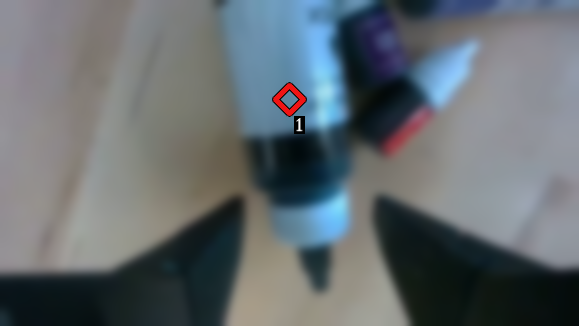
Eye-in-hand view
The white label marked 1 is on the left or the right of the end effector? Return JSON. {"result": "left"}
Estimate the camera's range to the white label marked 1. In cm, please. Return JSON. {"result_cm": 8.2}
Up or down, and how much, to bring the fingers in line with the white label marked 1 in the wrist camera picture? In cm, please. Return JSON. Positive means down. {"down_cm": -4.3}
